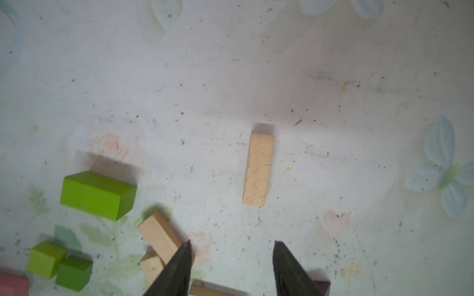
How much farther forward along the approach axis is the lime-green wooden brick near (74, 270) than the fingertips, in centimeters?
About 6.0 cm.
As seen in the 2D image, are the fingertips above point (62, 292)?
Yes.
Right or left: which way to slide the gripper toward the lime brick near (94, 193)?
Left.
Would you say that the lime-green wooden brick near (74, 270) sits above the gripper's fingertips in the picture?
No.
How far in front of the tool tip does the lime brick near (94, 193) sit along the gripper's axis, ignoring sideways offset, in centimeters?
About 7.6 cm.
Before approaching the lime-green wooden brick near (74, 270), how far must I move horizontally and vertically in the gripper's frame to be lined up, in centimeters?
18.8 cm to the left and 11.6 cm down.
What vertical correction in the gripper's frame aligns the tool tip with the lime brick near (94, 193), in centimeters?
2.1 cm down.
